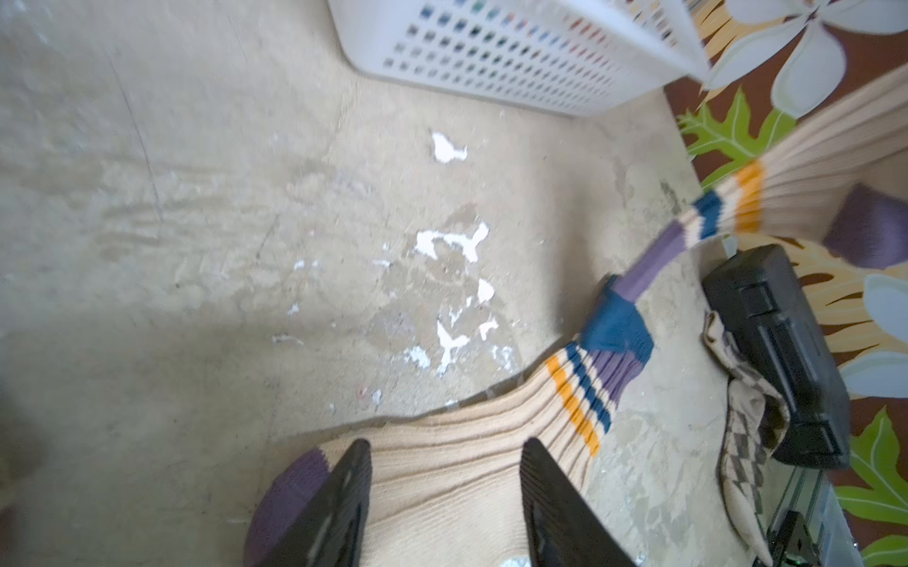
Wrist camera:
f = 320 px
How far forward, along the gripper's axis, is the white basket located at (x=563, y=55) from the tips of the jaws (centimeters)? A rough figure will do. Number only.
18
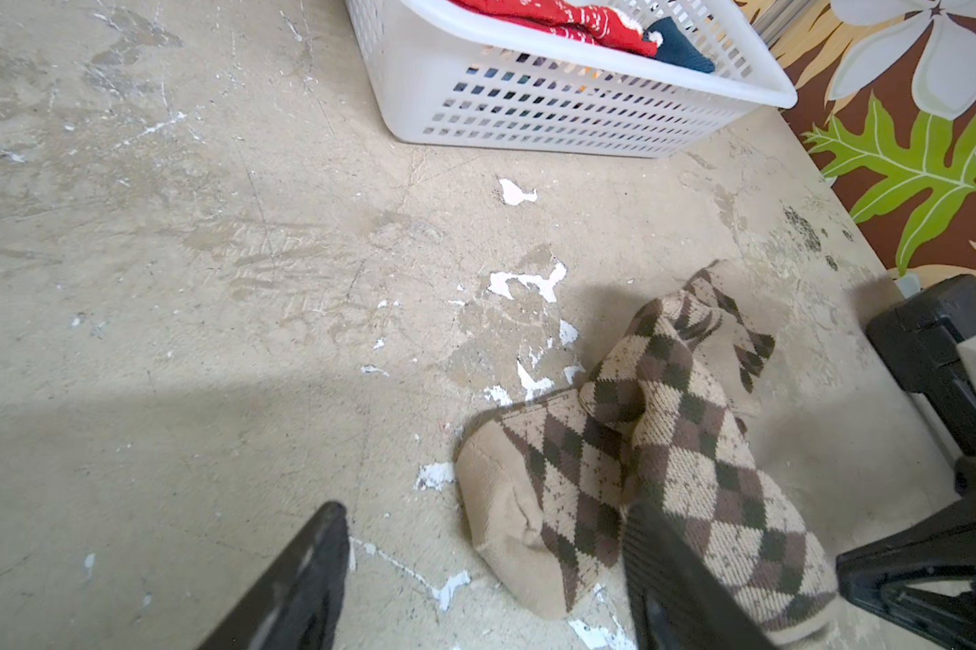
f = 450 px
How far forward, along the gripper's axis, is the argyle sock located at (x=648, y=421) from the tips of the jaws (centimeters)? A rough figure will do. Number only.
9
